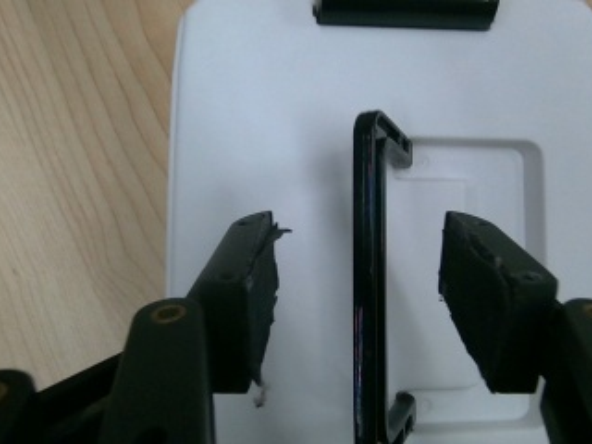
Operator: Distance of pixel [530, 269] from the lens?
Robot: Pixel [530, 269] sits about 0.071 m away.
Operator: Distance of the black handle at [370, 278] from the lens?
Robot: The black handle at [370, 278] sits about 0.111 m away.
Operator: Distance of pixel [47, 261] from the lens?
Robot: Pixel [47, 261] sits about 0.177 m away.
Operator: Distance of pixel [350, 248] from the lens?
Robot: Pixel [350, 248] sits about 0.150 m away.
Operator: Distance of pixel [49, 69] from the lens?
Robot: Pixel [49, 69] sits about 0.182 m away.
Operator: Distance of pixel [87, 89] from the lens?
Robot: Pixel [87, 89] sits about 0.181 m away.
